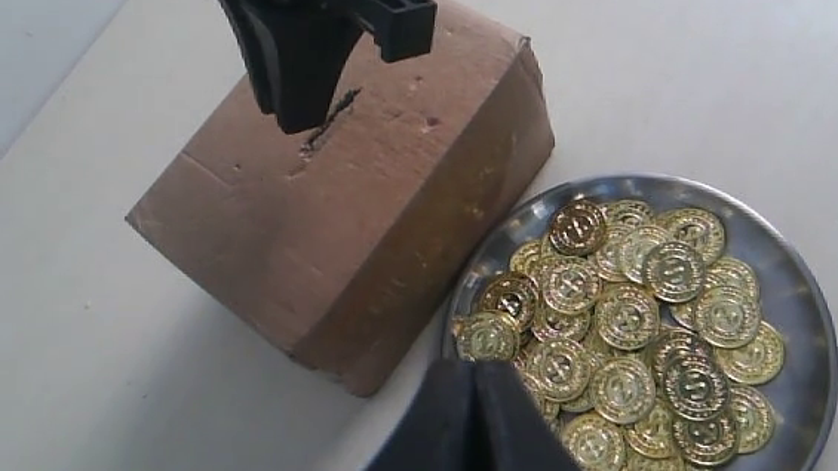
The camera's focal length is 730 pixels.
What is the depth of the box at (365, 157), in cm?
36.6
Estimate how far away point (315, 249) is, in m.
0.352
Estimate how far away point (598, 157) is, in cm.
45.0
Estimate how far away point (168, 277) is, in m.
0.498
